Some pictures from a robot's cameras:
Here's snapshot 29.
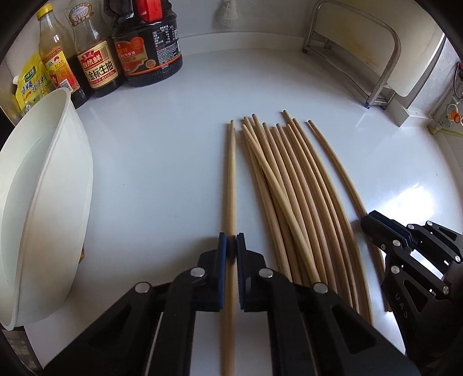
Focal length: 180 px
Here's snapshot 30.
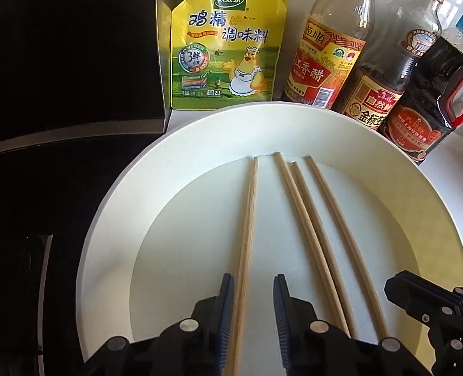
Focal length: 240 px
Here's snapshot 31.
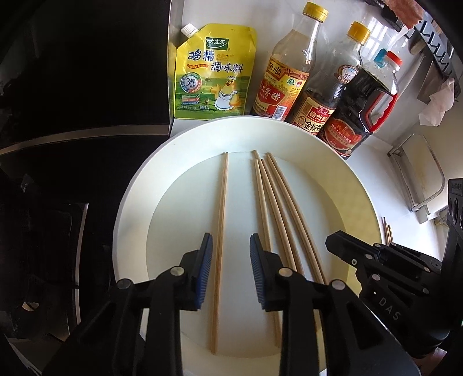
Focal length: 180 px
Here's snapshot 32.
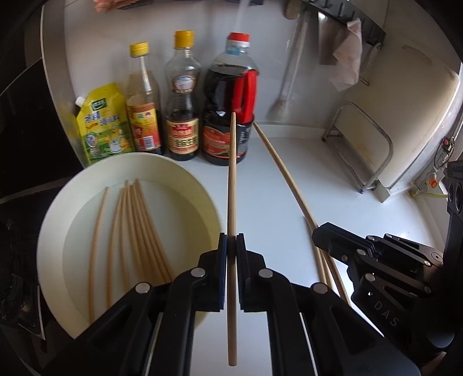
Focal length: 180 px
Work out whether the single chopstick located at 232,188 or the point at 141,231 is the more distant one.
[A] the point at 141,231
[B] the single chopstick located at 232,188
A

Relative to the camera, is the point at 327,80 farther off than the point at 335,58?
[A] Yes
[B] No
A

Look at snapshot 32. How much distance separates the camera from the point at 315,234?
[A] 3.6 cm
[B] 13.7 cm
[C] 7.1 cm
B

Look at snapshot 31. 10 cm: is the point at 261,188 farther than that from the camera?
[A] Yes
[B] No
A

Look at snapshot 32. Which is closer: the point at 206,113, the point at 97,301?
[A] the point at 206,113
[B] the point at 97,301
B

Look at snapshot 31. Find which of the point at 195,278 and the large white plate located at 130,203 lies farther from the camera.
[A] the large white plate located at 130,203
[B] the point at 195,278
A

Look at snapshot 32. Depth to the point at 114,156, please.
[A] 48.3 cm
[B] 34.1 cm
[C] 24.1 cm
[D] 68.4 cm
C

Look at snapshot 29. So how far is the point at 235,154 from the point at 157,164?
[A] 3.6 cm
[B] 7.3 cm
B

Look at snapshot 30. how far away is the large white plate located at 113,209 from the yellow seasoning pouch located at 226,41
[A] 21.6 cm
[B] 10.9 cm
A

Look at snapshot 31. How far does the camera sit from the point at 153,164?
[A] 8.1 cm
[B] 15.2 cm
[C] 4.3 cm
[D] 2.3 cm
B

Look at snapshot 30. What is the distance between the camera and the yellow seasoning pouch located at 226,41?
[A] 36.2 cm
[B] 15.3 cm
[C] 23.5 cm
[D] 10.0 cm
C

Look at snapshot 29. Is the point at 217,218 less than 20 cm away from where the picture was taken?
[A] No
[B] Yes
B

